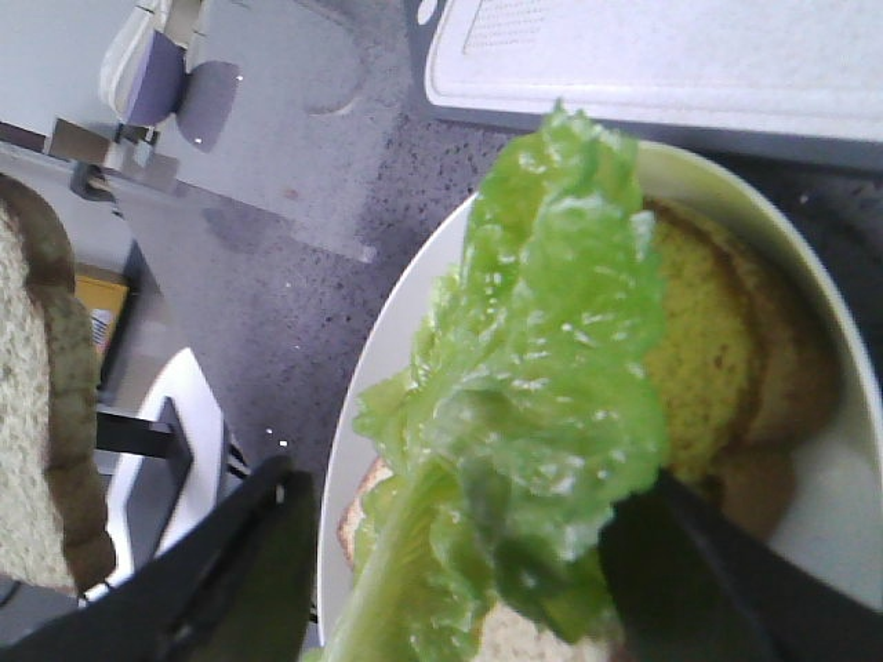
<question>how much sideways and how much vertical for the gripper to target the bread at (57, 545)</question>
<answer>left: 12 cm, down: 7 cm</answer>
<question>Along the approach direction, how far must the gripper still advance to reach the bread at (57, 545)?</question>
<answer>8 cm</answer>
